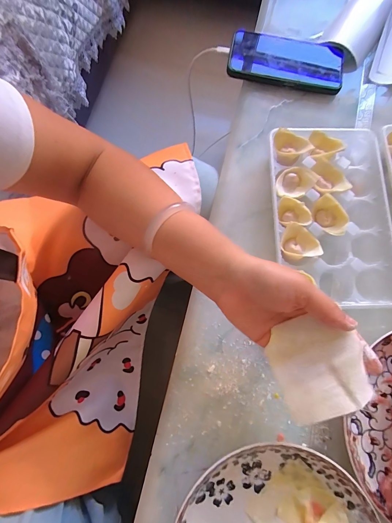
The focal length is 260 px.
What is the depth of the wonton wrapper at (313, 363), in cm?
22.7
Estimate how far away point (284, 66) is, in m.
0.363
